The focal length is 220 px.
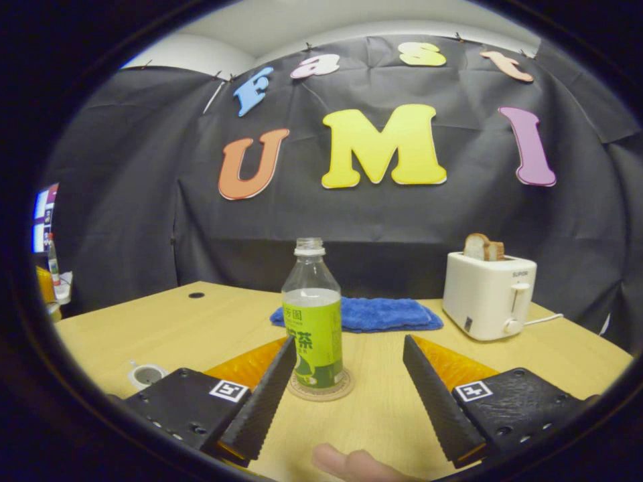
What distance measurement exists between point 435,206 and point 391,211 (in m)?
0.119

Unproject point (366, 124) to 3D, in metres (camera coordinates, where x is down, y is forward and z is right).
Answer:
(-0.411, 0.566, 0.124)

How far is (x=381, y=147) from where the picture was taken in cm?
54.7

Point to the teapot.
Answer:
[145,375]

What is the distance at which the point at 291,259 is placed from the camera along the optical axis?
679 mm

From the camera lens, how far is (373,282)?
58.0cm

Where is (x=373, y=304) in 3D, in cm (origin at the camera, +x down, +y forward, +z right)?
(17.3, 47.7, 12.0)

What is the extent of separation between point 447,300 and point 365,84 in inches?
32.95

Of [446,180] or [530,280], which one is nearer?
[530,280]

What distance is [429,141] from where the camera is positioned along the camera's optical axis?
18.98 inches

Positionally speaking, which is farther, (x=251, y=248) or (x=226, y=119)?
(x=226, y=119)

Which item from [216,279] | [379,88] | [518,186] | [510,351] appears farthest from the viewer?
[216,279]

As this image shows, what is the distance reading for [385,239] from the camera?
546mm

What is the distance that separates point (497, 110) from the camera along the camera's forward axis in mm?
360

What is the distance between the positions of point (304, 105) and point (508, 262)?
2.862ft

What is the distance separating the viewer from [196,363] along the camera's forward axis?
0.238 meters

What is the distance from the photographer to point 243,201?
2.547ft

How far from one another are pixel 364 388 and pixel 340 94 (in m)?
0.922
